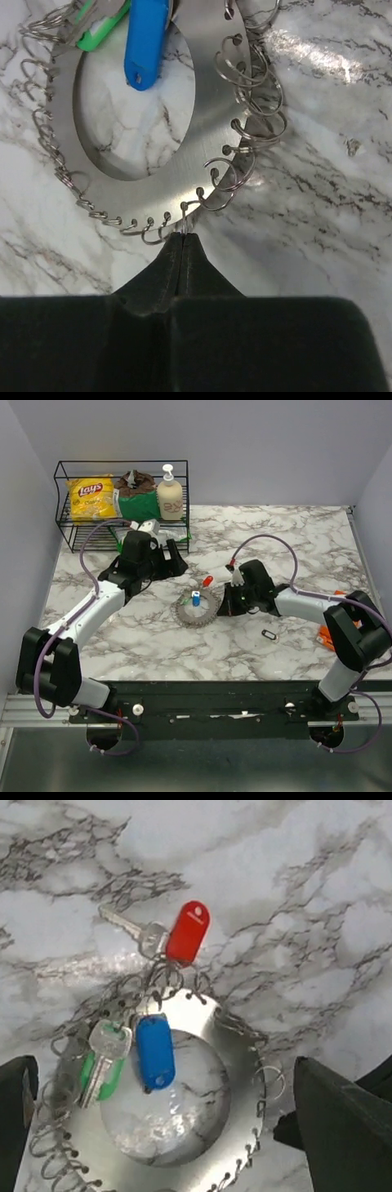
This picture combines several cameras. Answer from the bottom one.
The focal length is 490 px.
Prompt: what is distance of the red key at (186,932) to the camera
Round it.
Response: about 32 centimeters

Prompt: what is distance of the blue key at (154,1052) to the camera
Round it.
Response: about 30 centimeters

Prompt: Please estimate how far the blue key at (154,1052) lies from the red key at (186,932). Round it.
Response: about 8 centimeters

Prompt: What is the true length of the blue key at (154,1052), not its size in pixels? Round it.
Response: about 5 centimeters

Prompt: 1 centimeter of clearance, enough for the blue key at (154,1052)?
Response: no

